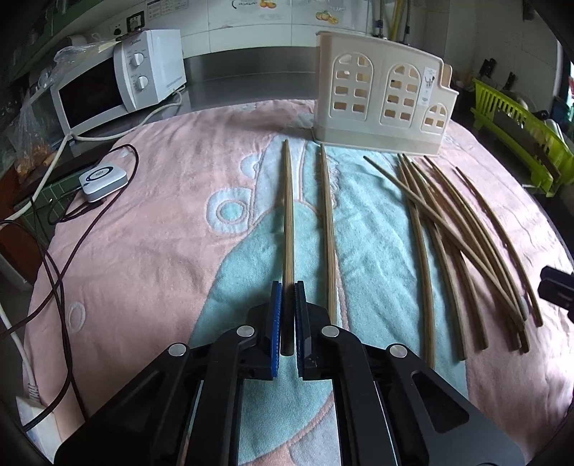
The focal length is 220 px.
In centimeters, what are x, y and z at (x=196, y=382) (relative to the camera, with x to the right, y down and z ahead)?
(-3.4, 5.4, 6.1)

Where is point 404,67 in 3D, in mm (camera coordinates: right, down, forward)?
(127, -182, 168)

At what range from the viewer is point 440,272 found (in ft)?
0.463

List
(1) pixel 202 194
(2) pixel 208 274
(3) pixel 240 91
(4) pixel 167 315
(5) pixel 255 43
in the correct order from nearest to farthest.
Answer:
1. (4) pixel 167 315
2. (2) pixel 208 274
3. (1) pixel 202 194
4. (3) pixel 240 91
5. (5) pixel 255 43

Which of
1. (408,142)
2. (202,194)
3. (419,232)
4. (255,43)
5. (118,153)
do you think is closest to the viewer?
(419,232)

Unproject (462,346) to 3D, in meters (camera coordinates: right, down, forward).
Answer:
(0.117, 0.078, 0.099)

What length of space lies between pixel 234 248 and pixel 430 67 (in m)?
0.285

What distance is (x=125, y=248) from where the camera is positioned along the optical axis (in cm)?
15.0

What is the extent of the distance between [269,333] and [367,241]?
109 millimetres

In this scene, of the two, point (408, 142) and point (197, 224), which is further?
point (408, 142)

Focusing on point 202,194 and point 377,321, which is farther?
point 202,194

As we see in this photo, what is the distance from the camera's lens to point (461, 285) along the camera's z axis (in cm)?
13.2

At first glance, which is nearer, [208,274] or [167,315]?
[167,315]

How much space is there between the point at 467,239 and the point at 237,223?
0.696ft

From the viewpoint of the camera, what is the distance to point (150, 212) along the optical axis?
17.8cm

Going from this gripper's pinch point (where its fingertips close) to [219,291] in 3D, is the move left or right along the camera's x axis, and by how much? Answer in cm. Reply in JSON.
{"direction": "left", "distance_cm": 4.4}

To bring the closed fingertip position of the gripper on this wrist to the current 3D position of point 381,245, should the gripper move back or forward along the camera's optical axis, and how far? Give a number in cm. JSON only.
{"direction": "forward", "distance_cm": 2.7}

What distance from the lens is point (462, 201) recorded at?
0.187 m

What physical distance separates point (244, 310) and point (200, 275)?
4.0cm

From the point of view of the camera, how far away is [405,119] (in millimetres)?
221

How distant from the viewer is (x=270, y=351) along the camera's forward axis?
0.236 feet

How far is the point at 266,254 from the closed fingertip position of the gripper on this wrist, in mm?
33

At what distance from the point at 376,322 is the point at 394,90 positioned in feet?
0.776

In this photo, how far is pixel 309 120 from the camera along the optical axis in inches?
12.22

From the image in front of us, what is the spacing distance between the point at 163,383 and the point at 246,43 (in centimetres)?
99.6

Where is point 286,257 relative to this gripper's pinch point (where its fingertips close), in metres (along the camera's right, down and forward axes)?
(-0.002, -0.018, 0.015)

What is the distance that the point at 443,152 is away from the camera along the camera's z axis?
27.5 cm
